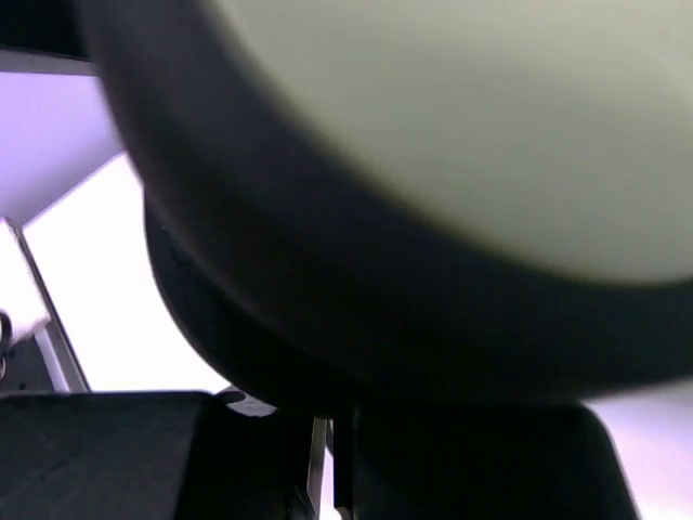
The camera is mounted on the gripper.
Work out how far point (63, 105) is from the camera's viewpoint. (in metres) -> 0.450 m
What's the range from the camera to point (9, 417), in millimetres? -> 32 mm
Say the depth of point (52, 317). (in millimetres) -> 364 mm
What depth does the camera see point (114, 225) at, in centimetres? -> 41.8 cm
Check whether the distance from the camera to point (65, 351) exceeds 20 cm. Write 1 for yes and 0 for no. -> 1
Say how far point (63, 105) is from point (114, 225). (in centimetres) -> 15.3 cm
